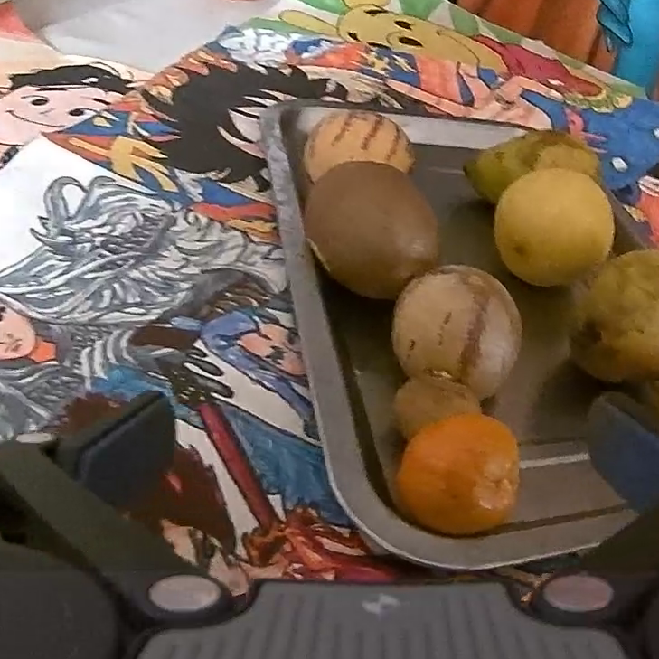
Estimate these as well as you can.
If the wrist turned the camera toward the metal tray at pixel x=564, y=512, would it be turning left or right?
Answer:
Right.
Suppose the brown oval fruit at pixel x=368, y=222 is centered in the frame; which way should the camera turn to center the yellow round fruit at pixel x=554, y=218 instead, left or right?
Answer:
Right.
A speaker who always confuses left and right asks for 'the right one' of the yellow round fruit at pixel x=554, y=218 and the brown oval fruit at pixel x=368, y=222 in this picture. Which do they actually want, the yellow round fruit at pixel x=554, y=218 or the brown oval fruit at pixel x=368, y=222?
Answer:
The brown oval fruit.
